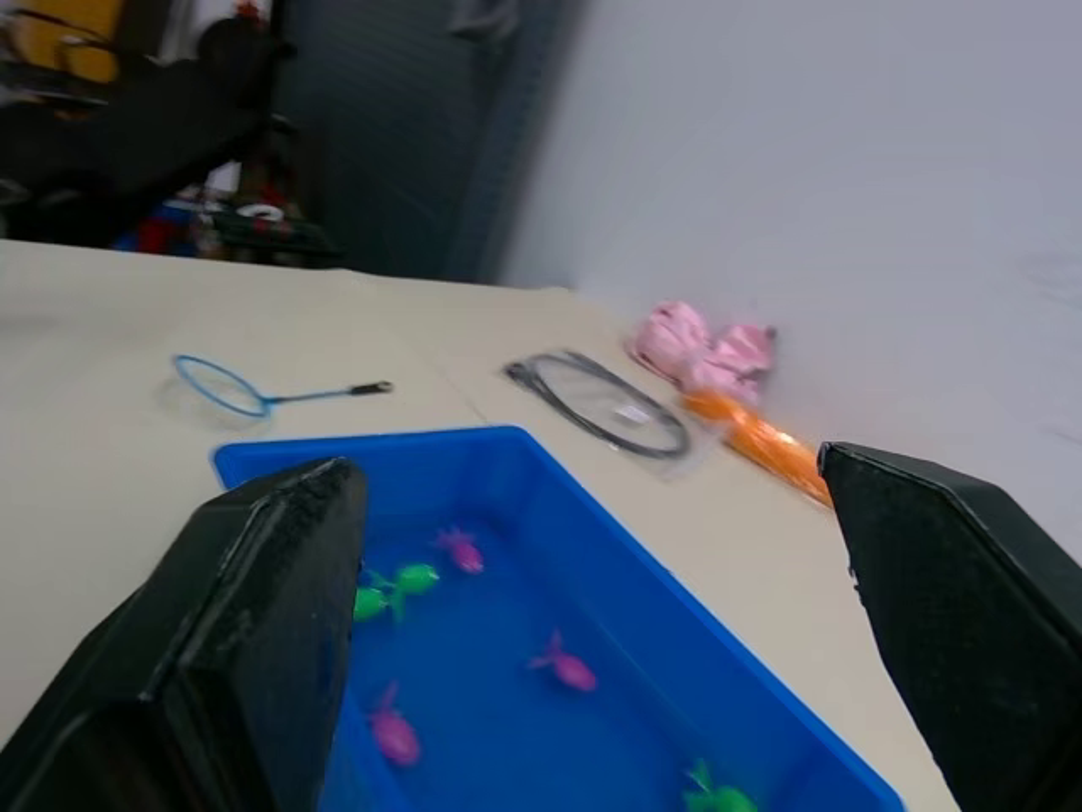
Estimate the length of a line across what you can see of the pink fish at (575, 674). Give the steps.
True size ≈ 3.0 cm
Edge pixels: (546, 651), (594, 689)
Size in the image = sqrt((594 - 546)^2 + (689 - 651)^2) = 61 px
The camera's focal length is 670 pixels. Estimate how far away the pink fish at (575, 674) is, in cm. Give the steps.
Depth = focal length * true size / size in the image = 670 * 3.0 / 61 = 33.0 cm
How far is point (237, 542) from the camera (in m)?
0.07
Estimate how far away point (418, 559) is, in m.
0.36
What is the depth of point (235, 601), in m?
0.06
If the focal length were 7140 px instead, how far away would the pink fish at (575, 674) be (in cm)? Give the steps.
Depth = focal length * true size / size in the image = 7140 * 3.0 / 61 = 351.1 cm
